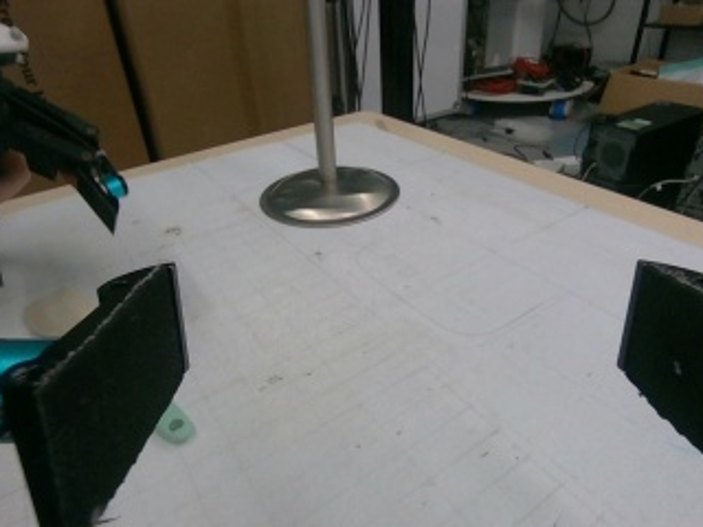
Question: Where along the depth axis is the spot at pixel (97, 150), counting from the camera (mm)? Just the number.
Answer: 318

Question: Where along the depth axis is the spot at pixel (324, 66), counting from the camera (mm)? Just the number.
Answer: 444

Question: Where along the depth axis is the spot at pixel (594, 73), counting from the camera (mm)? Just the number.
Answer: 3137

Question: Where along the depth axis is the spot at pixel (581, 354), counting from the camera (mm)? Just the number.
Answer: 288

